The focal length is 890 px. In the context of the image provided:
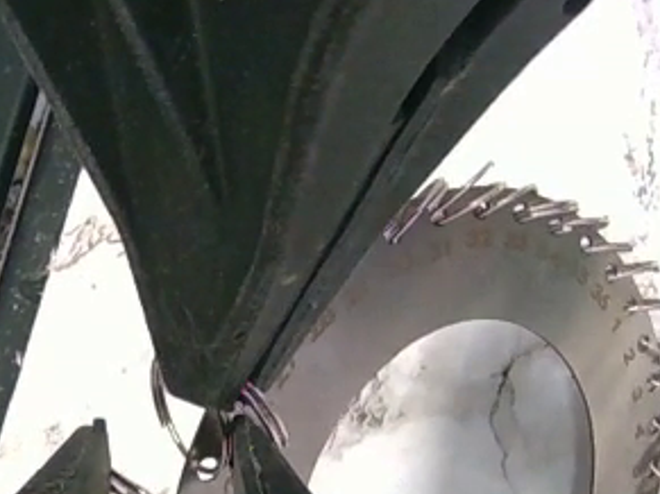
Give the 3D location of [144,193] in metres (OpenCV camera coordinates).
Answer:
(-0.026, -0.007, 0.122)

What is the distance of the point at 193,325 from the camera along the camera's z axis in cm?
12.3

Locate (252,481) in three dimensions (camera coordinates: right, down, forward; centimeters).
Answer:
(-1.0, 3.1, 11.5)

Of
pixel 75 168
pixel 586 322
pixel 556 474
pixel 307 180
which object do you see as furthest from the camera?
pixel 75 168

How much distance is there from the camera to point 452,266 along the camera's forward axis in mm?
180

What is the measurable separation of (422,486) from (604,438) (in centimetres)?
5.3

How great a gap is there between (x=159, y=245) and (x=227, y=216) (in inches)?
0.71

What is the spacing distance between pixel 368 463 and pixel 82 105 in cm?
16.0

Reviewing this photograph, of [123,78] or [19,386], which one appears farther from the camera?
[19,386]

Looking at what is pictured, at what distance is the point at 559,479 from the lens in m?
0.240

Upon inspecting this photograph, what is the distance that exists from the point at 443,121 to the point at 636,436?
140 millimetres

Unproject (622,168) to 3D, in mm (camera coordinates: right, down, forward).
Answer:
(79, -21, 258)

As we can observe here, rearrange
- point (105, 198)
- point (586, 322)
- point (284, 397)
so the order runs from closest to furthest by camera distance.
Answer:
point (105, 198) → point (284, 397) → point (586, 322)

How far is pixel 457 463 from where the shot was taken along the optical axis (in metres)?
0.246

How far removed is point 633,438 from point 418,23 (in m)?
0.163

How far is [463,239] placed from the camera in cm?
17.9

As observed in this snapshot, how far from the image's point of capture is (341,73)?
8.4 cm

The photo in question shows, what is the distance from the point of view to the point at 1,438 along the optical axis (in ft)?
0.900

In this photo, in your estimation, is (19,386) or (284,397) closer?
(284,397)

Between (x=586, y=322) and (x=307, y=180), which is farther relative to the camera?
(x=586, y=322)

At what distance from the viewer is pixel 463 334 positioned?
0.837 ft

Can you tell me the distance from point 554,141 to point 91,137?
0.567 feet

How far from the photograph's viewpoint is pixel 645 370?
8.48 inches
